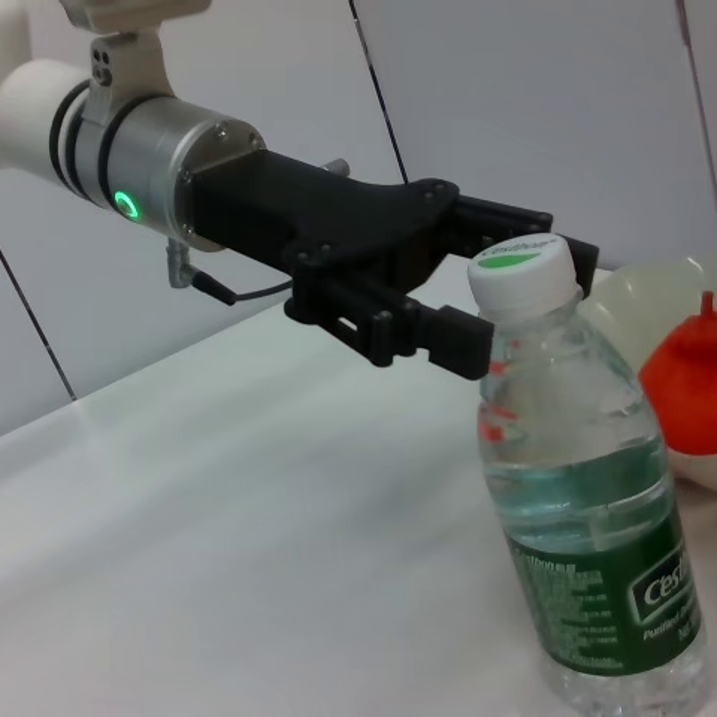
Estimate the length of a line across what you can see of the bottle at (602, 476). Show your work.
True size ≈ 5.8 cm
Opposite edges: (493, 501), (666, 462)
Apparent size = √((666 − 493)² + (501 − 462)²) = 177 px
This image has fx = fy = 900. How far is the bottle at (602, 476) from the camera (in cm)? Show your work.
Distance from the camera = focal length × true size / apparent size = 900 × 5.8 / 177 = 29.5 cm
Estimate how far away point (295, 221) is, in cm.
34.3
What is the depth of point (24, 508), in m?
0.69
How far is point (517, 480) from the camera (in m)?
0.31
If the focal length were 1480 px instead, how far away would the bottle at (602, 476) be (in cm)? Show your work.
Distance from the camera = focal length × true size / apparent size = 1480 × 5.8 / 177 = 48.5 cm
